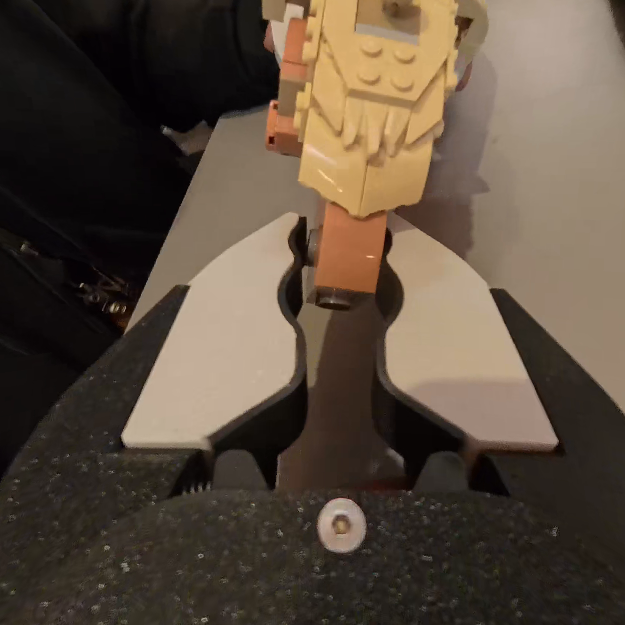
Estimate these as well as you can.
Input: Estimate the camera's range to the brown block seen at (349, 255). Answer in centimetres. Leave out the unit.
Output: 10.2
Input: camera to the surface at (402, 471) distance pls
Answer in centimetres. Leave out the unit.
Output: 16.0
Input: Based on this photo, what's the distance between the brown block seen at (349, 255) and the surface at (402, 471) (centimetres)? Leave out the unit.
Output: 9.5
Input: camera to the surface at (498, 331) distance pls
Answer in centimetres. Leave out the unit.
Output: 8.2
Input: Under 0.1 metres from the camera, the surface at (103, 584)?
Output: yes
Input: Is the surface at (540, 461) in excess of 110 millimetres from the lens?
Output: no
